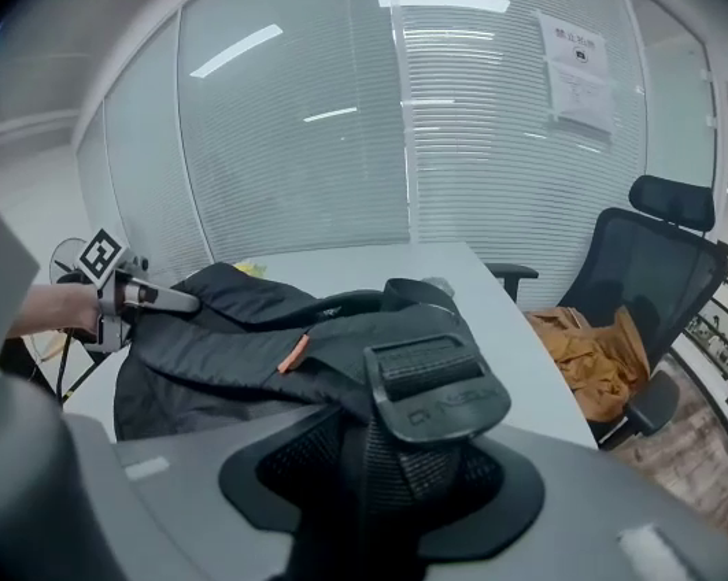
The surface at column 477, row 333 sits 28.4 cm from the camera.
A string stretched from the surface at column 305, row 124 to the surface at column 454, row 134 would measure 54.3 cm.
The surface at column 413, row 133 is at a depth of 61.1 cm.
Given the surface at column 370, row 202 and the surface at column 496, row 269, the farther one from the lens is the surface at column 370, row 202.
distance from the surface at column 370, row 202 to the surface at column 542, row 306 is roughly 88.6 cm
